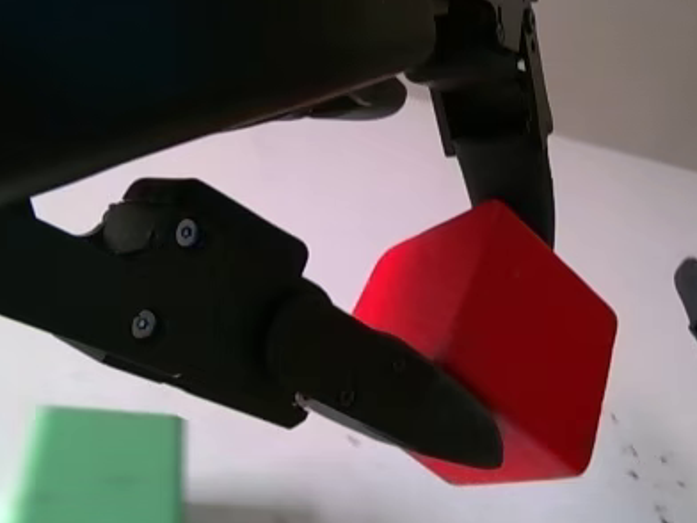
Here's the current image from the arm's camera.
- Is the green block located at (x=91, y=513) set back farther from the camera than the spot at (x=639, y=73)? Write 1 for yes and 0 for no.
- 0
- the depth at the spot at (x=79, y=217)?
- approx. 33.4 cm
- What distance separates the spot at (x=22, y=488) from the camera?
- approx. 19.0 cm
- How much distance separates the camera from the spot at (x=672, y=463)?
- approx. 35.7 cm
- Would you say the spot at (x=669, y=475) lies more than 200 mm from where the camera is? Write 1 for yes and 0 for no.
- 1
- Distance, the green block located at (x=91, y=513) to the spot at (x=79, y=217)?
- approx. 17.8 cm
